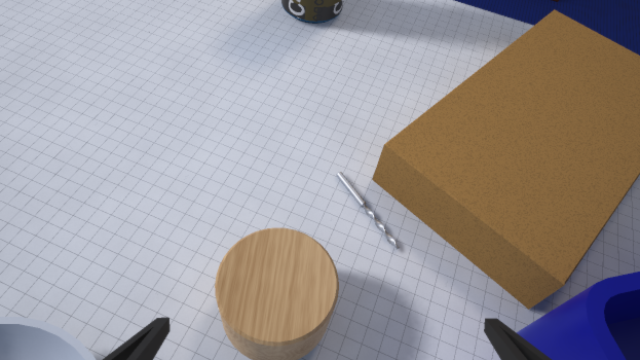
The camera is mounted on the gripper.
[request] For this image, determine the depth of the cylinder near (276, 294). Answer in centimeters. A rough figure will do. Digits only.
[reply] 19
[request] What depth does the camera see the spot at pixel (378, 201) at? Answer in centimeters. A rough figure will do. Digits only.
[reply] 27
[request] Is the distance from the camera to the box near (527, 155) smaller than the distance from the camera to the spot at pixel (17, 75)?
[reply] Yes
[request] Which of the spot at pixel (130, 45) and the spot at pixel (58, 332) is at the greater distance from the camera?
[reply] spot at pixel (130, 45)
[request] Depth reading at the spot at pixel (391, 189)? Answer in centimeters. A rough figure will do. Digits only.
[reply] 27
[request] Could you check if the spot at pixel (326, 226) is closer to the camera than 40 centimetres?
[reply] Yes
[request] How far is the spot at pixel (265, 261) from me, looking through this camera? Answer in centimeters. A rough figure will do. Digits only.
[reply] 20
